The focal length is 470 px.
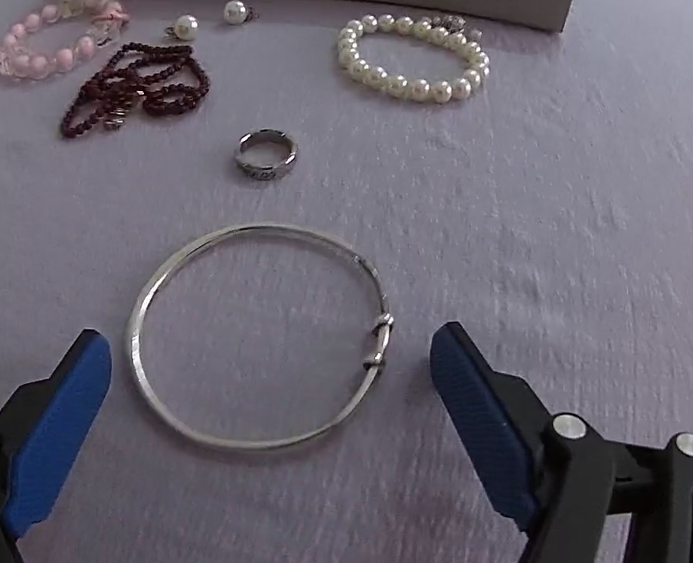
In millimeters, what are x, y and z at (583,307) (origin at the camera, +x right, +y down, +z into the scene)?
(76, 11, 138)

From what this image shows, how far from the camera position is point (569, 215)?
0.517 feet

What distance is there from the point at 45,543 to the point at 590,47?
331mm

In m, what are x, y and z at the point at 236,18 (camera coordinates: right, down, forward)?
(-0.053, -0.133, 0.209)

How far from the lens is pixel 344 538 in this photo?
0.10 meters

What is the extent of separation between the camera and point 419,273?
5.57 inches

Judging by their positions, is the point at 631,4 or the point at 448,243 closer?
the point at 448,243

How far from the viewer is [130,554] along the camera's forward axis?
93 mm

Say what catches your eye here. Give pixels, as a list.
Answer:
- pink bead bracelet (59, 38)
- ring (266, 155)
- thin silver bangle (260, 334)
- pearl bracelet (414, 57)

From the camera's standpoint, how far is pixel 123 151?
0.16m

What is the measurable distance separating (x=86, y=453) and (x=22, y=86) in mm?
186

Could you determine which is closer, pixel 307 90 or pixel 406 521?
pixel 406 521

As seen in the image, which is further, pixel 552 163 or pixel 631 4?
pixel 631 4

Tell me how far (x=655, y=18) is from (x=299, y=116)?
32.7cm

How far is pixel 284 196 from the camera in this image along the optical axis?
0.502 ft

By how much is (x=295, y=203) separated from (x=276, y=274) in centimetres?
2.8

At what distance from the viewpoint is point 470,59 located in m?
0.20

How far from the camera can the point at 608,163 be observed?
175 millimetres
